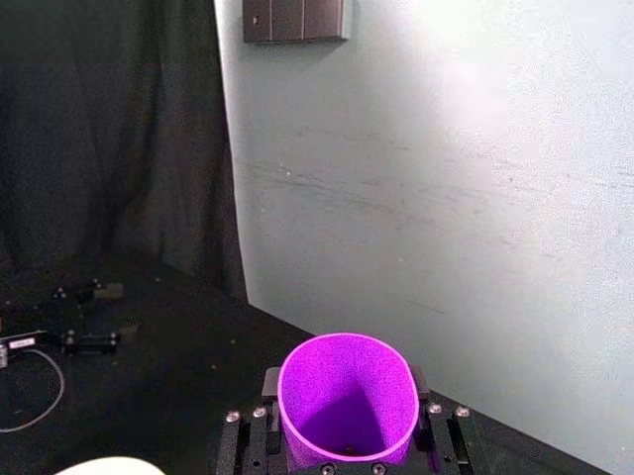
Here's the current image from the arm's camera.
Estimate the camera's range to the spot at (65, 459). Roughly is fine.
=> The depth is 41 centimetres.
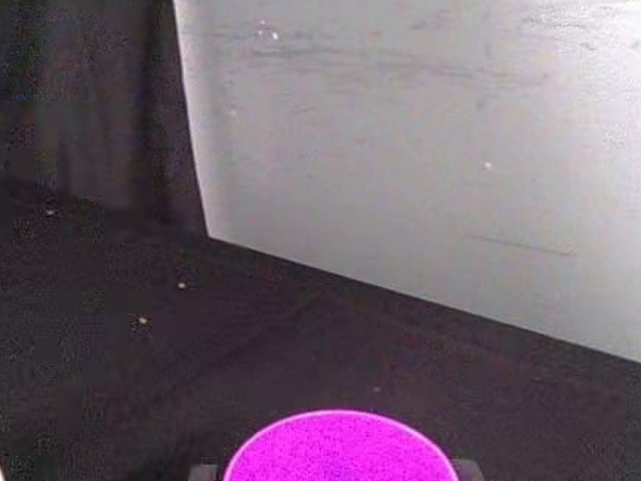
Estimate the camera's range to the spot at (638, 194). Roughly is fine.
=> The depth is 62 centimetres.
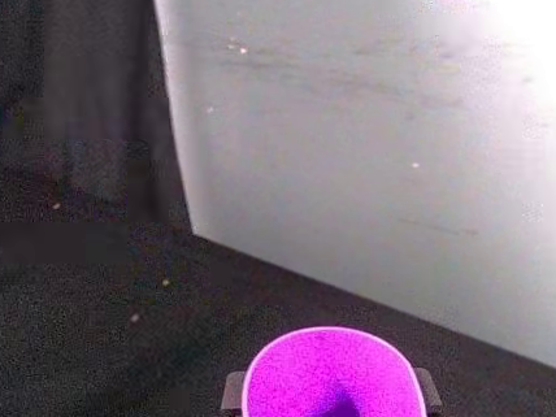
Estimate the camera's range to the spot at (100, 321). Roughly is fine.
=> The depth is 47 centimetres.
